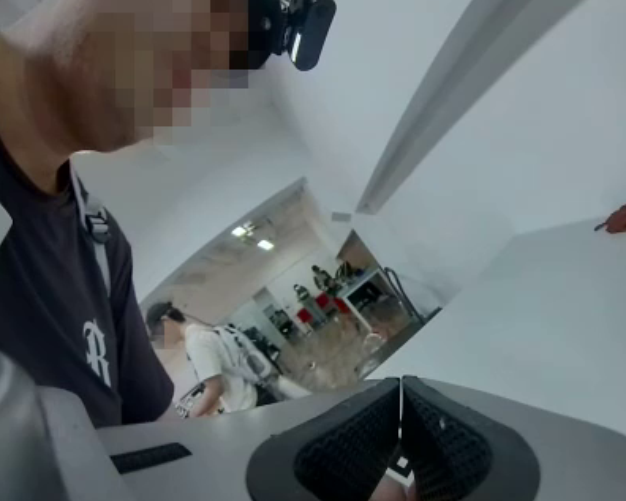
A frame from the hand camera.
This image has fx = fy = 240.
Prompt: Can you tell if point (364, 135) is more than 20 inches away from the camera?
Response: Yes.

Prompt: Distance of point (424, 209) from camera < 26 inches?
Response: No.

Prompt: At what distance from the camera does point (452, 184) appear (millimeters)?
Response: 963

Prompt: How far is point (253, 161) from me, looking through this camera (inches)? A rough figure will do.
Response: 92

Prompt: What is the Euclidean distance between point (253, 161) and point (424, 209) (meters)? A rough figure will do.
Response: 1.70

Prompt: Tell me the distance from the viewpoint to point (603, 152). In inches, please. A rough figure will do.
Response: 11

